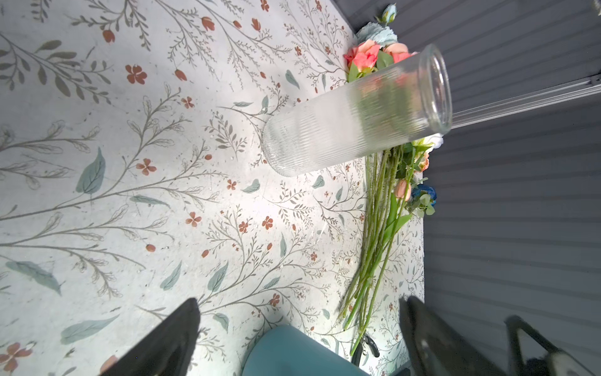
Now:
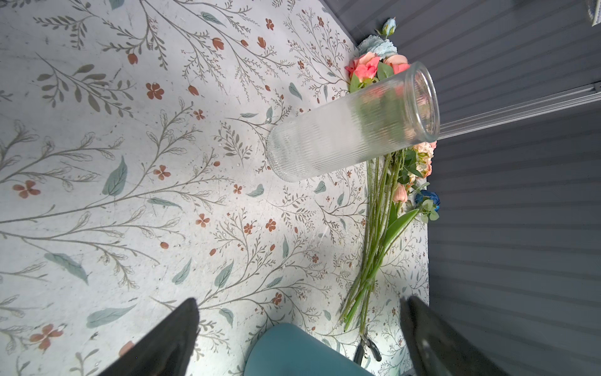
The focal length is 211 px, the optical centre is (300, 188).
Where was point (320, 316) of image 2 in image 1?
[319, 316]
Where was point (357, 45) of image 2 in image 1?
[355, 33]
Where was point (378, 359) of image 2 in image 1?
[376, 355]
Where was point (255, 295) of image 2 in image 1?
[251, 297]
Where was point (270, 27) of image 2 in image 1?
[265, 8]
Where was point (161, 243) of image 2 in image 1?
[147, 246]
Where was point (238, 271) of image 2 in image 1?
[233, 273]
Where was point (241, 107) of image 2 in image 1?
[234, 94]
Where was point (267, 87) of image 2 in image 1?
[262, 74]
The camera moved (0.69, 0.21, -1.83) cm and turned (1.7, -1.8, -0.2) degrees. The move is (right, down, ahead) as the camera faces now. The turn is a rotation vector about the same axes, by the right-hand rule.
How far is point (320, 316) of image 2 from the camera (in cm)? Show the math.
Match in image 1: (319, 316)
Lens distortion: small, but non-square pixels can throw off triangulation
Depth by eye ≈ 34.9 cm
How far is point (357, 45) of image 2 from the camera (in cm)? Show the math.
Match in image 1: (355, 33)
Lens distortion: small, but non-square pixels can throw off triangulation
Depth by eye ≈ 53.3 cm
